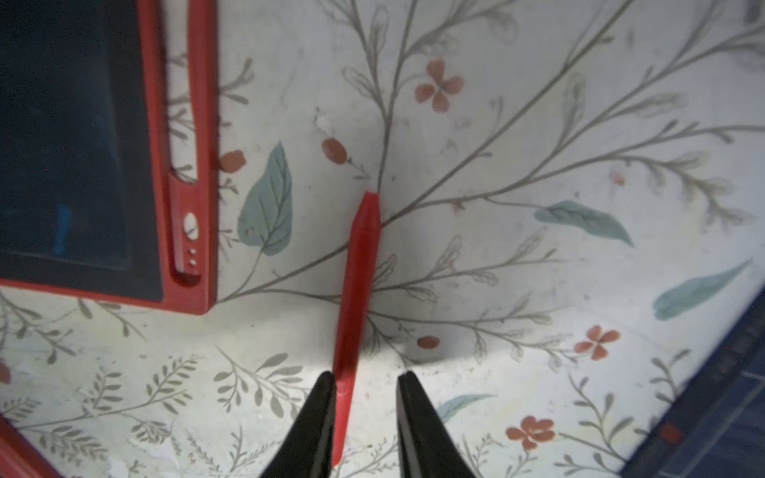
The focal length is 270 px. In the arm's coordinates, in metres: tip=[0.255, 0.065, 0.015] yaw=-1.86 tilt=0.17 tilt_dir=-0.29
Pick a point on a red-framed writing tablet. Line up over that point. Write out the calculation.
Red-framed writing tablet: at (62, 145)
Spot straight below the gripper: (372, 368)
Offset right in the image: about -0.089 m
Offset up in the image: about 0.076 m
Image right, in the arm's axes = (cos(yaw), sin(yaw)) = (cos(-1.86), sin(-1.86)) = (-0.285, -0.958)
Image up, in the arm's axes = (-sin(yaw), cos(yaw)) = (0.958, -0.285)
Move = offset right * image right + offset up * image up = -0.089 * (-0.285, -0.958) + 0.076 * (0.958, -0.285) = (0.098, 0.064) m
New position = tip + move = (0.255, 0.065) + (0.098, 0.064) = (0.353, 0.129) m
Length of the move = sqrt(0.098^2 + 0.064^2) = 0.117 m
Lined up before moving (within 0.02 m)? 0.117 >= 0.02, so no
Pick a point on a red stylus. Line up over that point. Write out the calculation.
Red stylus: at (356, 289)
Spot straight below the gripper: (372, 368)
Offset right in the image: about -0.005 m
Offset up in the image: about 0.034 m
Image right, in the arm's axes = (cos(yaw), sin(yaw)) = (cos(-1.86), sin(-1.86)) = (-0.285, -0.958)
Image up, in the arm's axes = (-sin(yaw), cos(yaw)) = (0.958, -0.285)
Move = offset right * image right + offset up * image up = -0.005 * (-0.285, -0.958) + 0.034 * (0.958, -0.285) = (0.034, -0.005) m
New position = tip + move = (0.255, 0.065) + (0.034, -0.005) = (0.289, 0.060) m
Length of the move = sqrt(0.034^2 + (-0.005)^2) = 0.034 m
Lined up before moving (within 0.02 m)? 0.034 >= 0.02, so no
